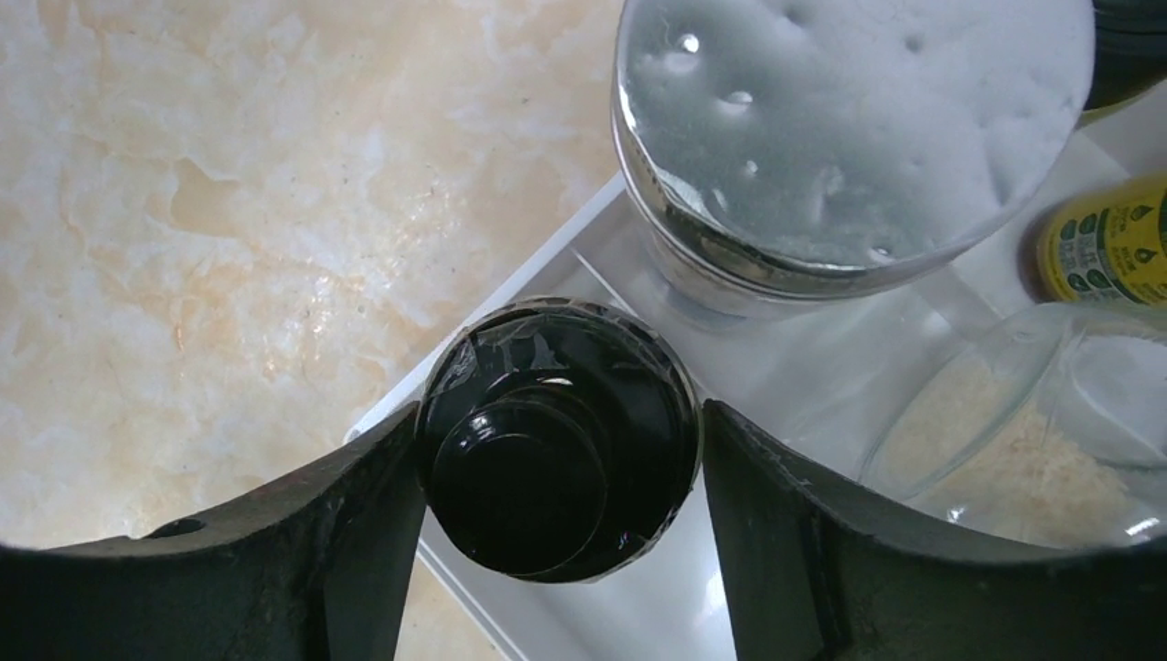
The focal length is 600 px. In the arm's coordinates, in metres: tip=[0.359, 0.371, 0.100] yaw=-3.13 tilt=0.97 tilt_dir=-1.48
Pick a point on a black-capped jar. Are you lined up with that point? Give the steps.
Black-capped jar: pixel (551, 455)
Spot straight below the gripper: (568, 416)
Offset right in the picture ≈ 0.005 m (as if seen from straight overhead; perspective puts the point's pixel left of the landing spot)
Offset up in the picture ≈ -0.003 m
Picture right, in the arm's axes = (cos(yaw), sin(yaw)) = (cos(-3.13), sin(-3.13)) = (-1.000, -0.012)
Picture up, in the arm's axes = (-sin(yaw), cos(yaw)) = (0.012, -1.000)
Move = offset right × picture right + offset up × picture up = 0.005 × (-1.000, -0.012) + (-0.003) × (0.012, -1.000) = (-0.005, 0.003) m
New position = tip + move = (0.359, 0.371) + (-0.005, 0.003) = (0.354, 0.374) m
Distance to move = √((-0.005)² + 0.003²) = 0.006 m
Lined up (within 0.02 m)? 0.006 < 0.02, so yes
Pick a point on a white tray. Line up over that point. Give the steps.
White tray: pixel (800, 373)
Spot straight below the gripper: (568, 416)
Offset right in the picture ≈ 0.076 m
Offset up in the picture ≈ 0.013 m
Picture right, in the arm's axes = (cos(yaw), sin(yaw)) = (cos(-3.13), sin(-3.13)) = (-1.000, -0.012)
Picture up, in the arm's axes = (-sin(yaw), cos(yaw)) = (0.012, -1.000)
Move = offset right × picture right + offset up × picture up = 0.076 × (-1.000, -0.012) + 0.013 × (0.012, -1.000) = (-0.076, -0.014) m
New position = tip + move = (0.359, 0.371) + (-0.076, -0.014) = (0.283, 0.357) m
Distance to move = √((-0.076)² + (-0.014)²) = 0.077 m
Already lined up (within 0.02 m)? 0.077 ≥ 0.02, so no
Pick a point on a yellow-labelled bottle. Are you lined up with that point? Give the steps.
Yellow-labelled bottle: pixel (1116, 249)
Spot straight below the gripper: (568, 416)
Offset right in the picture ≈ 0.152 m
Offset up in the picture ≈ 0.046 m
Picture right, in the arm's axes = (cos(yaw), sin(yaw)) = (cos(-3.13), sin(-3.13)) = (-1.000, -0.012)
Picture up, in the arm's axes = (-sin(yaw), cos(yaw)) = (0.012, -1.000)
Move = offset right × picture right + offset up × picture up = 0.152 × (-1.000, -0.012) + 0.046 × (0.012, -1.000) = (-0.151, -0.048) m
New position = tip + move = (0.359, 0.371) + (-0.151, -0.048) = (0.208, 0.323) m
Distance to move = √((-0.151)² + (-0.048)²) = 0.158 m
Lined up (within 0.02 m)? 0.158 ≥ 0.02, so no
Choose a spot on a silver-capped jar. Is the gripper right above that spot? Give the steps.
Silver-capped jar: pixel (853, 126)
Spot straight below the gripper: (568, 416)
Offset right in the picture ≈ 0.044 m
Offset up in the picture ≈ 0.038 m
Picture right, in the arm's axes = (cos(yaw), sin(yaw)) = (cos(-3.13), sin(-3.13)) = (-1.000, -0.012)
Picture up, in the arm's axes = (-sin(yaw), cos(yaw)) = (0.012, -1.000)
Move = offset right × picture right + offset up × picture up = 0.044 × (-1.000, -0.012) + 0.038 × (0.012, -1.000) = (-0.044, -0.039) m
New position = tip + move = (0.359, 0.371) + (-0.044, -0.039) = (0.315, 0.332) m
Distance to move = √((-0.044)² + (-0.039)²) = 0.059 m
Lined up (within 0.02 m)? 0.059 ≥ 0.02, so no
